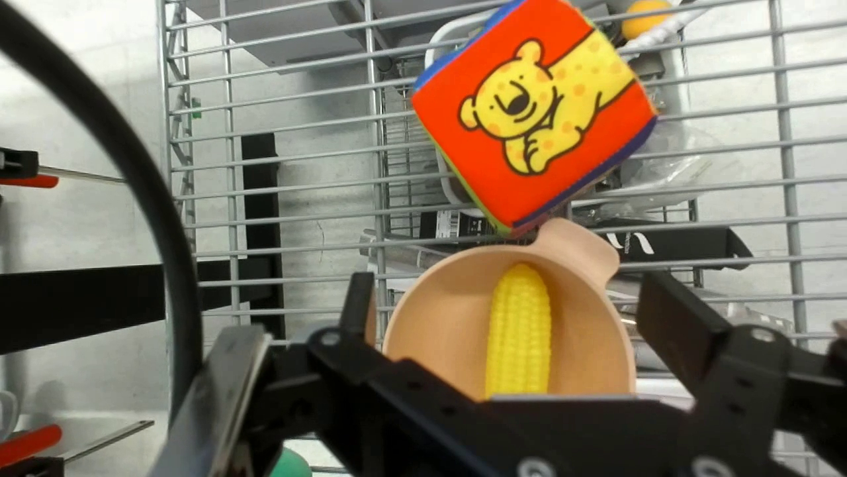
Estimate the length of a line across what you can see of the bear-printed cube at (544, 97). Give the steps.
Physical size ~ 8.4 cm
Endpoints: (451, 168), (613, 46)
Apparent size = sqrt((613 - 451)**2 + (168 - 46)**2) = 203 px
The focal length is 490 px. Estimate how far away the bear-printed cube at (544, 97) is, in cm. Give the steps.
Distance = focal length * physical size / apparent size = 490 * 8.4 / 203 = 20.3 cm
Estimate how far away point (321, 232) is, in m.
1.053
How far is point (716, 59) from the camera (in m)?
0.882
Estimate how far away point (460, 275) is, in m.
0.263
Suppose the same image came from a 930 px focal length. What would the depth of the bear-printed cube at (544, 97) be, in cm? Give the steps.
Distance = focal length * physical size / apparent size = 930 * 8.4 / 203 = 38.5 cm
